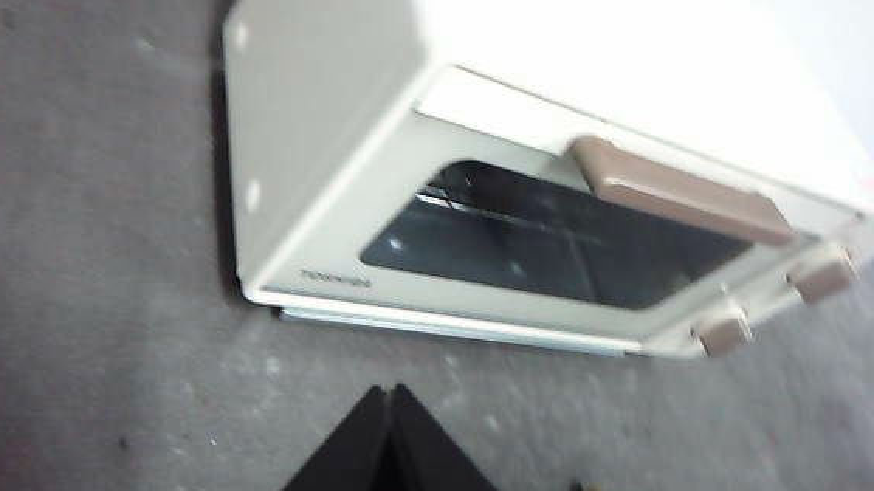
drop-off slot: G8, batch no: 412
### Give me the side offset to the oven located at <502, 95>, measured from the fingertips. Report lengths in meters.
0.040 m to the right

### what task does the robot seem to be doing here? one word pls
Reaching

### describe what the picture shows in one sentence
A white Toshiba toaster oven with a brown handle and two brown knobs sits tilted in the frame on a dark grey surface, with a dark gripper tip at the bottom edge.

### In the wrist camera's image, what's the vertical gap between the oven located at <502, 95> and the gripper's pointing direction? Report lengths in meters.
0.029 m up

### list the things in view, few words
toaster oven, dark gripper tip, grey surface

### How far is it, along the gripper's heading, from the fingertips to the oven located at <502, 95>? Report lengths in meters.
0.153 m

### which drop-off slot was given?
The drop-off slot is G8.

